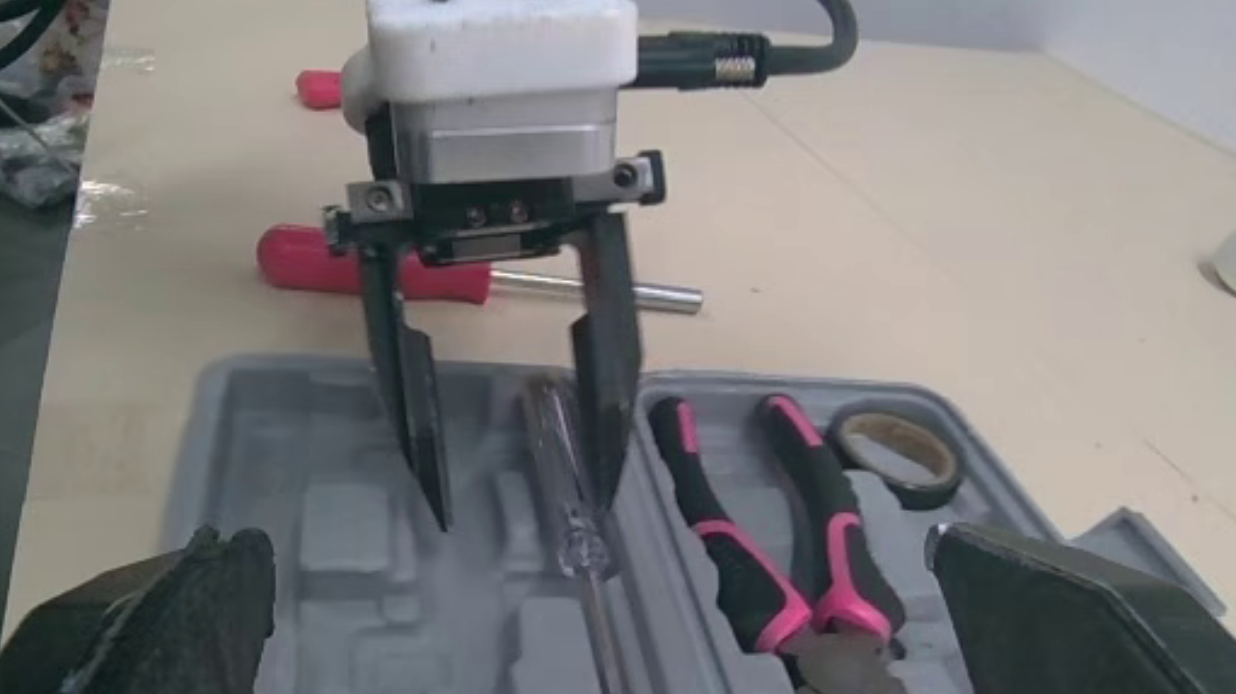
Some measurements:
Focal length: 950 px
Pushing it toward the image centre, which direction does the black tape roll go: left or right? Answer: left
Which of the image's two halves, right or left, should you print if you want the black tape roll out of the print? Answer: left
